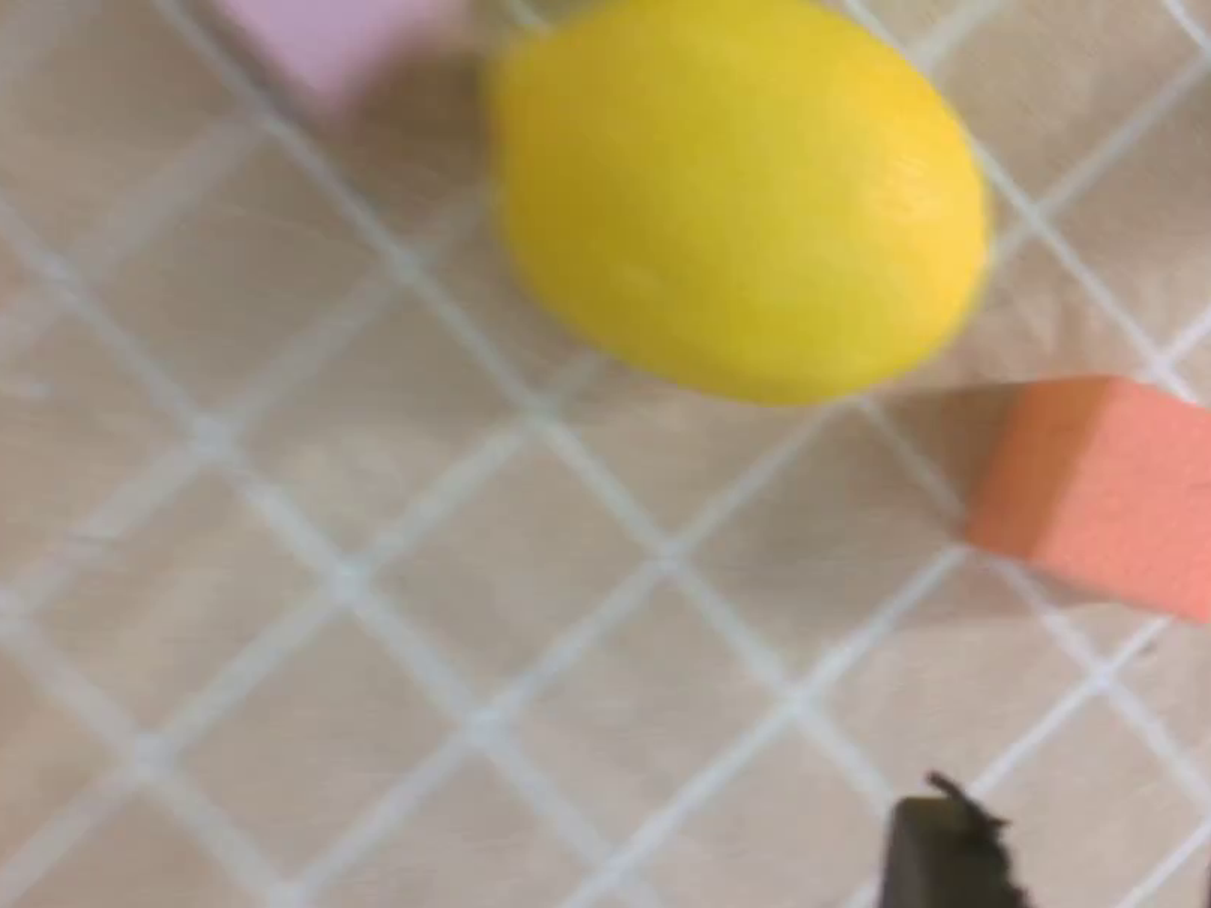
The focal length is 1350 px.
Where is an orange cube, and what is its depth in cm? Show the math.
Location: (1120, 496)
Opposite edges: (1086, 588), (1161, 390)
Size in the image = √((1161 − 1086)² + (588 − 390)²) = 212 px
Actual size ≈ 3.5 cm
Distance from the camera = focal length × actual size ÷ size in the image = 1350 × 3.5 ÷ 212 = 22.3 cm
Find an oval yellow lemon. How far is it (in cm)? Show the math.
Location: (747, 200)
Opposite edges: (501, 202), (986, 202)
Size in the image = 986 − 501 = 485 px
Actual size ≈ 7.1 cm
Distance from the camera = focal length × actual size ÷ size in the image = 1350 × 7.1 ÷ 485 = 19.8 cm
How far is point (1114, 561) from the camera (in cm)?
22.4
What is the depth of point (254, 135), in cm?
24.7
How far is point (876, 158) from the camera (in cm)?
18.5
